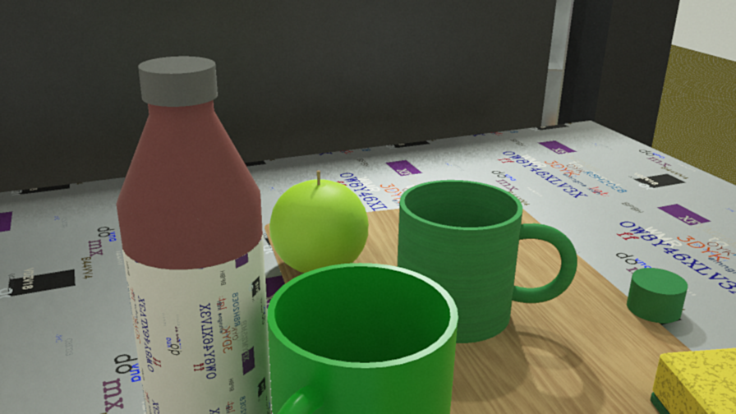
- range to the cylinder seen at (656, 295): 0.45 m
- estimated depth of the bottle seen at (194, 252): 0.29 m
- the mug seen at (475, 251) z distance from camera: 0.41 m
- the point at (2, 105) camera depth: 0.71 m
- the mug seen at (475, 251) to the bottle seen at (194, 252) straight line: 0.18 m
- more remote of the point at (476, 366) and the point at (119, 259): the point at (119, 259)
